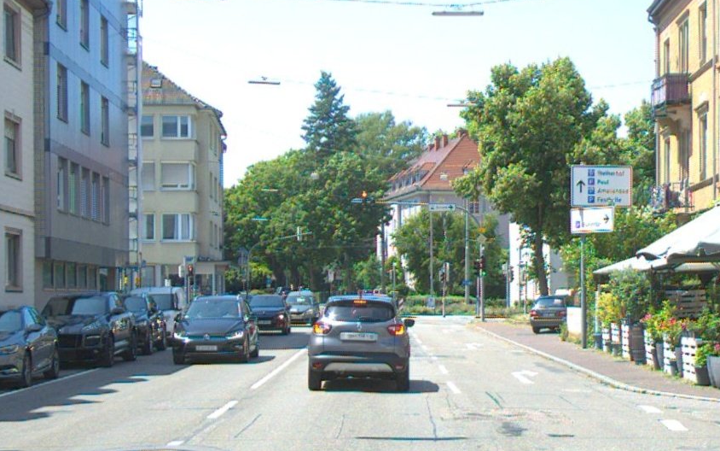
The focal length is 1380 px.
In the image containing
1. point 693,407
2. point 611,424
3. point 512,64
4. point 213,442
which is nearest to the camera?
point 213,442

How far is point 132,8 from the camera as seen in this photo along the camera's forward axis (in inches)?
2227

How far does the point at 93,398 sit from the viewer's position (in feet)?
73.3

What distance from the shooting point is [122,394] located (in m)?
23.2

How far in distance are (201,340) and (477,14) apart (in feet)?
34.8

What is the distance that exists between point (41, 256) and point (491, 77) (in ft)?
101

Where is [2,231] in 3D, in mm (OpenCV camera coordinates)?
(-9681, 182, 38225)

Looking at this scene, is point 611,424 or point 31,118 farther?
point 31,118

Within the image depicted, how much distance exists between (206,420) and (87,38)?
32.9 m

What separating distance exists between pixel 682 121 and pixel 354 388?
24383 mm

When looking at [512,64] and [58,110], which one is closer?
[58,110]

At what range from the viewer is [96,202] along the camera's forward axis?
164ft

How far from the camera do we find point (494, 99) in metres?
66.1

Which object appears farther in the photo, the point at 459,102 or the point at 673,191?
the point at 459,102

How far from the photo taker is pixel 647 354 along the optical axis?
32310 mm

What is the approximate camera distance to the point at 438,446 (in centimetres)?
1464

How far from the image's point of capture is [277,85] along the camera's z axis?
56217 millimetres

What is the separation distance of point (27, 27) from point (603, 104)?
33.9 metres

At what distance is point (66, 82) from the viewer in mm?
44835

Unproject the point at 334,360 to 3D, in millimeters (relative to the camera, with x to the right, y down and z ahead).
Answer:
(-411, 2144, 22831)

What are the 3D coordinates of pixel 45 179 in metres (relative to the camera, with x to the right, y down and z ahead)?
(-9.40, -1.29, 42.19)

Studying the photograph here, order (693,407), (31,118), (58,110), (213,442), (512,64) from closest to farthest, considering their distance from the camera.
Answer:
(213,442), (693,407), (31,118), (58,110), (512,64)

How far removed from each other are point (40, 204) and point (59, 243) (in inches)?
60.1
